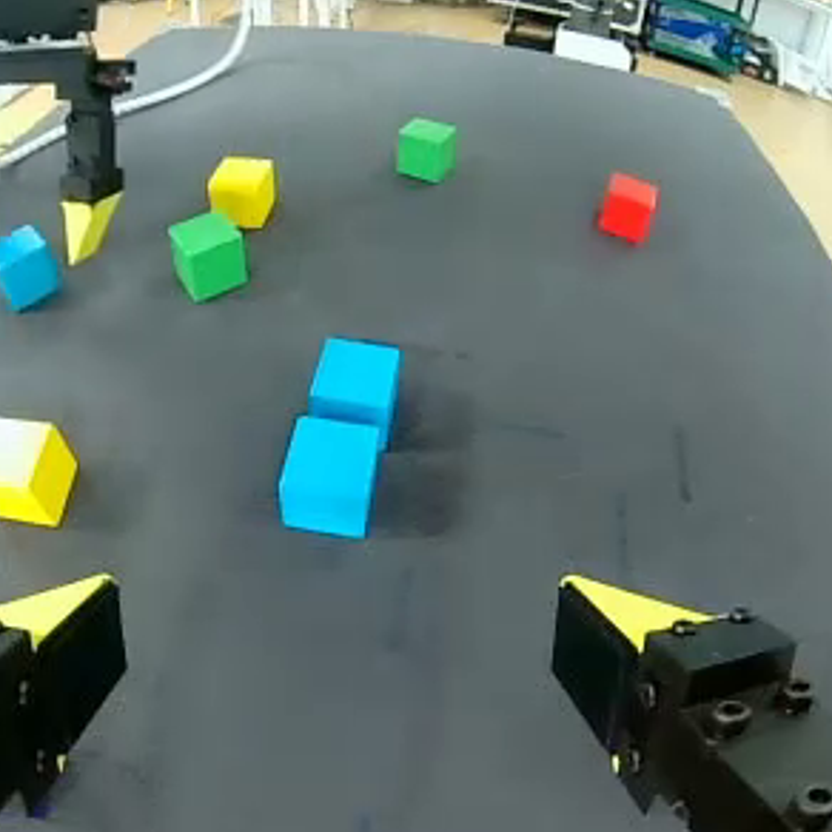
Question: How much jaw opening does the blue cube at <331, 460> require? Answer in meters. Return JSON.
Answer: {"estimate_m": 0.030}

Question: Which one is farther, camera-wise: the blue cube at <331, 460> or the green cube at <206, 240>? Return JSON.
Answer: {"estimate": "green cube"}

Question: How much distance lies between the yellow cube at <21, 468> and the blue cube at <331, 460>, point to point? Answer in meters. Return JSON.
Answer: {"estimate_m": 0.113}

